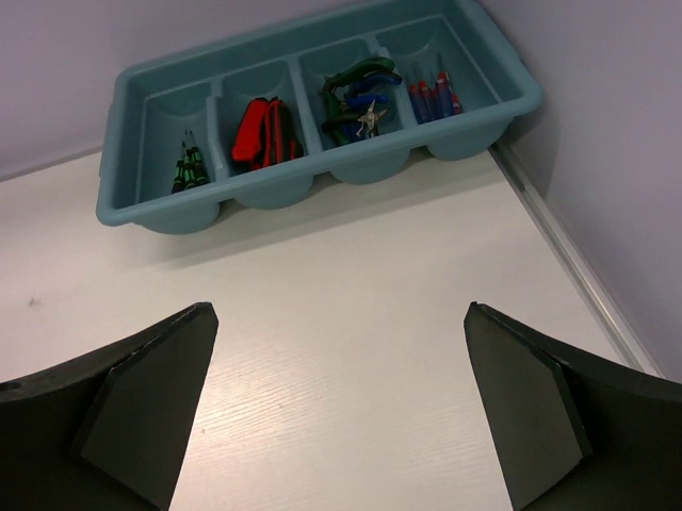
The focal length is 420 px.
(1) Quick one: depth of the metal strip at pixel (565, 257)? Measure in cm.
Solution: 44.8 cm.
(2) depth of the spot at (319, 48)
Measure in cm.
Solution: 62.4 cm.
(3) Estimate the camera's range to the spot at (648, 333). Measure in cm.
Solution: 39.7 cm.
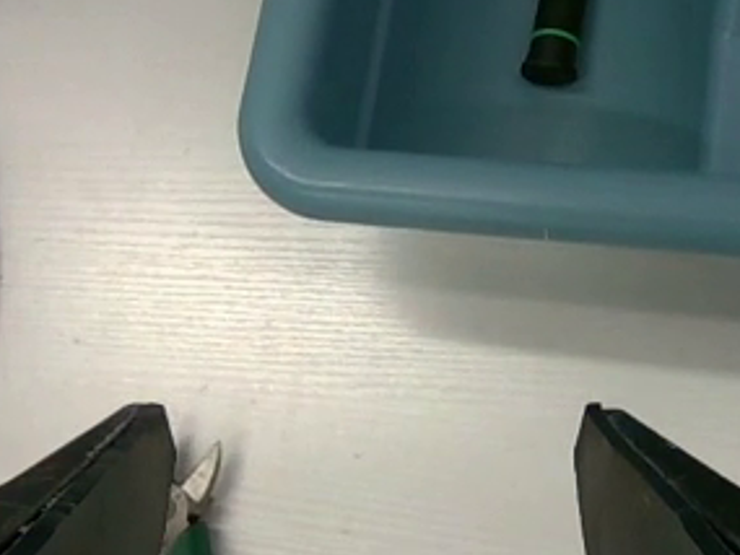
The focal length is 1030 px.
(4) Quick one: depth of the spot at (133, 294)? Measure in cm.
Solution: 38.4 cm.
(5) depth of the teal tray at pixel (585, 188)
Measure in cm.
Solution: 25.8 cm.
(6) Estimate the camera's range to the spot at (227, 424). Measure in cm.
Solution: 36.3 cm.
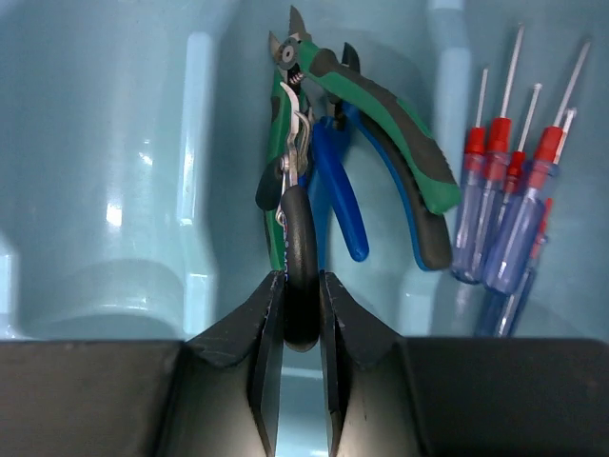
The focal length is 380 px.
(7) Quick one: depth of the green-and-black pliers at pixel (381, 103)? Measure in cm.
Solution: 16.7 cm.
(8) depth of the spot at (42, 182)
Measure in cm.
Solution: 22.8 cm.
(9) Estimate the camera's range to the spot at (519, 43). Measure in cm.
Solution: 22.7 cm.
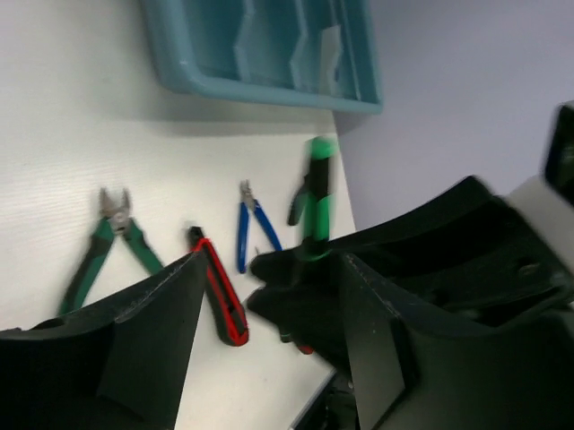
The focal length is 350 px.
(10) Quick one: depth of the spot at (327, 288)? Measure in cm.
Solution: 15.0 cm.
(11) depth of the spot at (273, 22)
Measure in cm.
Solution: 49.6 cm.
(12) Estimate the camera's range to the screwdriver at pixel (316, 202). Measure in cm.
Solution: 12.9 cm.
